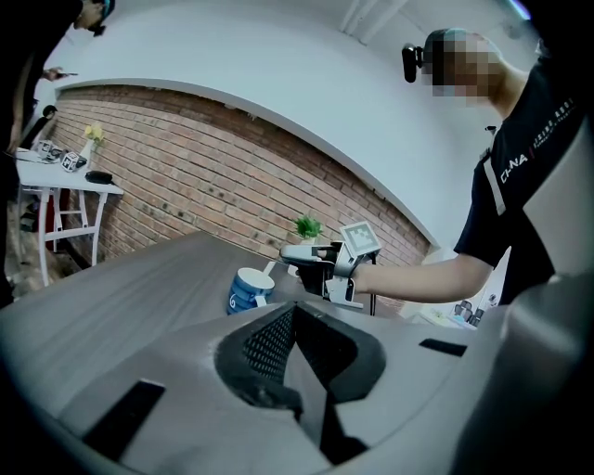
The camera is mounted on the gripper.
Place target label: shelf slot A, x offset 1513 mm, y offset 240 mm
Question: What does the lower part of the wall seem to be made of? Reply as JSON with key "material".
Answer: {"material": "brick"}

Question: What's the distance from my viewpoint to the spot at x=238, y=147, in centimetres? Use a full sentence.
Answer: Along the camera's viewing axis, the spot at x=238, y=147 is 65.9 centimeters out.

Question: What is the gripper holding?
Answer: Nothing, it looks empty.

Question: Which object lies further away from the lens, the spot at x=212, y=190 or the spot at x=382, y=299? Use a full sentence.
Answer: Seen from the camera, of the spot at x=212, y=190 and the spot at x=382, y=299 the further one is the spot at x=382, y=299.

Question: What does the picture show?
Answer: A fisheye view over a gripper shows a person in a dark shirt reaching across a table near a blue mug, with a brick and white wall behind.

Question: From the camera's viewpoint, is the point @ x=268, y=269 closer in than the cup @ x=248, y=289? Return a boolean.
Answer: false

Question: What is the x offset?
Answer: 1513 mm

